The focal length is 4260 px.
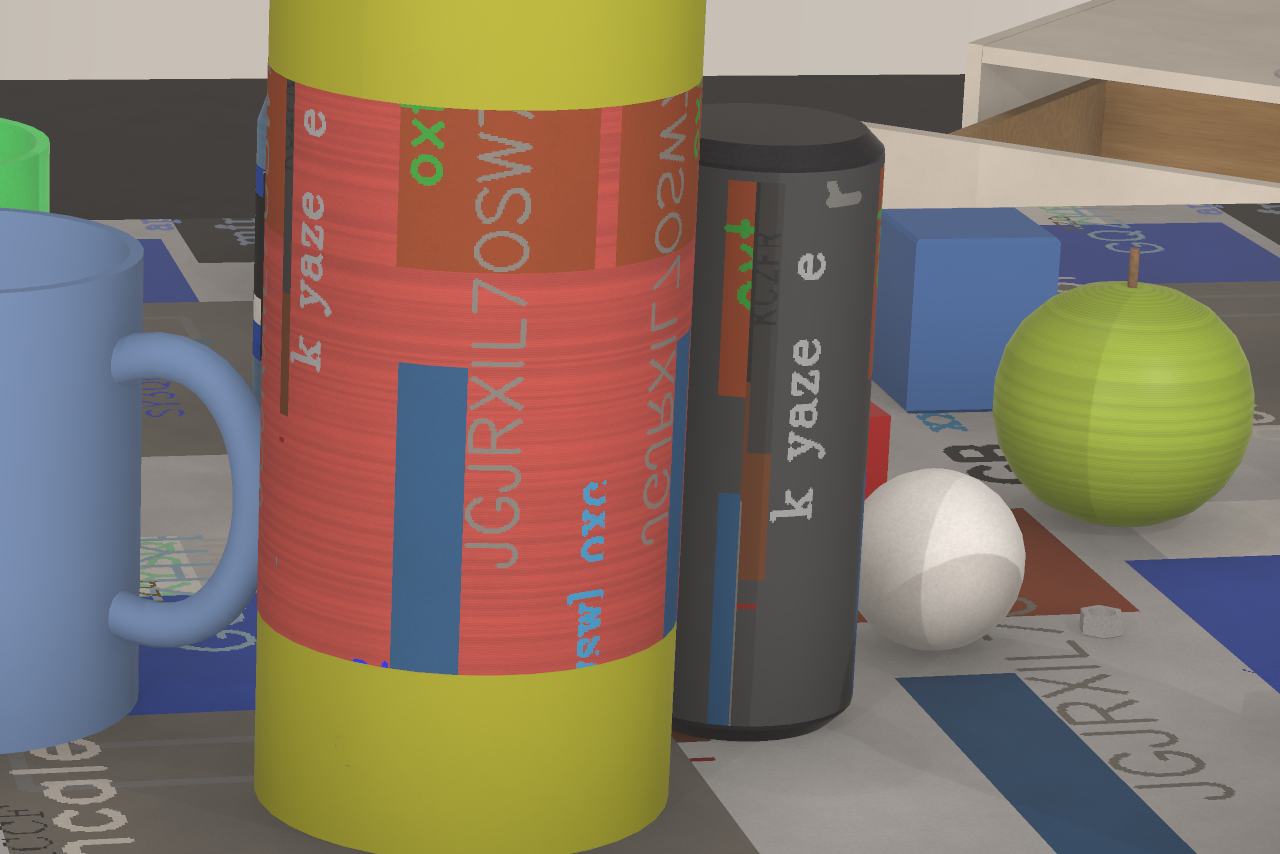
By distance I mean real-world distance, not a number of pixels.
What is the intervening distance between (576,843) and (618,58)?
162mm

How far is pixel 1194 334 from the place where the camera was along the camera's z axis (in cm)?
108.3

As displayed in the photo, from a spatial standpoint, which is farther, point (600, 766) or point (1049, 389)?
point (1049, 389)

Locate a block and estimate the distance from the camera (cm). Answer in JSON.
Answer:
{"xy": [955, 301], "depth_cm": 119.9}

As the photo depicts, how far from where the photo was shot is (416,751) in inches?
33.68

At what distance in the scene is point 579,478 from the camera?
2.774ft

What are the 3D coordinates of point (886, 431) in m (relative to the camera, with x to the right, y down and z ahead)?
(0.063, 0.001, 1.084)

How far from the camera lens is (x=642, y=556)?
86.3cm

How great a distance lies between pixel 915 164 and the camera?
1938 millimetres

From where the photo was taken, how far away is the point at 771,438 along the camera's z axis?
0.92 m

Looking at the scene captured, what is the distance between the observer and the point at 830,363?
0.92 metres

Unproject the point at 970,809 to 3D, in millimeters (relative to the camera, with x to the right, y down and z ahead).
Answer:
(70, 81, 903)

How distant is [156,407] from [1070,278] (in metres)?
0.34

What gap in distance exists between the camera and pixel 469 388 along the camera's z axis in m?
0.83

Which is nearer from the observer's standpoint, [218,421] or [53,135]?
[218,421]

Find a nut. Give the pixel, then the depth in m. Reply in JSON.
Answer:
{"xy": [1101, 622], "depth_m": 1.017}

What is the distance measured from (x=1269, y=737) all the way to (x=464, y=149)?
0.25 metres

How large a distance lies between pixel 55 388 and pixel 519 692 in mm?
123

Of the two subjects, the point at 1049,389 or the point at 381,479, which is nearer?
the point at 381,479
